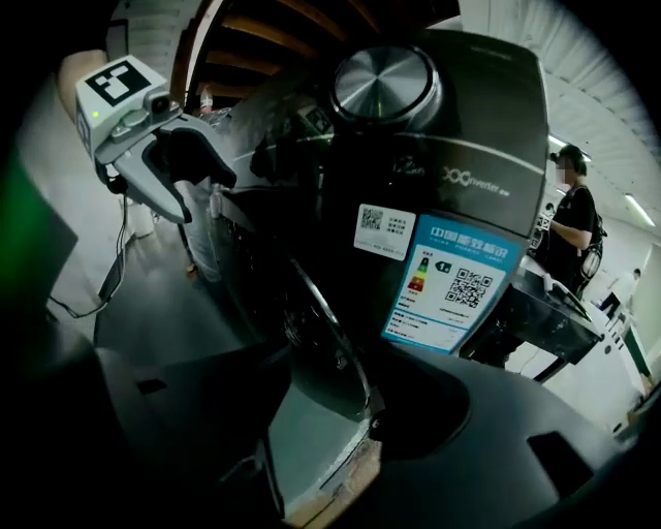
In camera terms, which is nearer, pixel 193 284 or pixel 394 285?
pixel 394 285

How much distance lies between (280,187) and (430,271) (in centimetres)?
15.7

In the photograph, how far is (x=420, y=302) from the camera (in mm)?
109

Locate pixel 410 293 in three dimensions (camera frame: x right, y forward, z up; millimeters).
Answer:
(59, 111, -21)

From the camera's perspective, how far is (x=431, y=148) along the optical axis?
6.6 cm

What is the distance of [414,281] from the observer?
106 mm

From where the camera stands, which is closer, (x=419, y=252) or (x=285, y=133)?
(x=419, y=252)

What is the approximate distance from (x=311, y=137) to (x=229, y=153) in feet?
0.616

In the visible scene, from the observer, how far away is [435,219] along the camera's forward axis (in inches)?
3.27

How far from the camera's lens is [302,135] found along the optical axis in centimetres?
11.0

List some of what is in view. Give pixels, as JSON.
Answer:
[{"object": "control knob", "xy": [384, 76]}, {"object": "person", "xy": [572, 221]}]

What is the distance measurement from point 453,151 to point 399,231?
2.33 inches

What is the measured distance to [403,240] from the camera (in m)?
0.100

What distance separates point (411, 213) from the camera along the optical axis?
0.295ft

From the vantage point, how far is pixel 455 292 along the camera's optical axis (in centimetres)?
9.1

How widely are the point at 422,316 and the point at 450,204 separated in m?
0.085

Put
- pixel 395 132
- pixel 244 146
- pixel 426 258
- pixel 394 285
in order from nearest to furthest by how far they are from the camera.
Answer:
pixel 395 132, pixel 426 258, pixel 394 285, pixel 244 146

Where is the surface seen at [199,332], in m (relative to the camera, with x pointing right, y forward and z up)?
(-0.835, 0.756, -0.413)
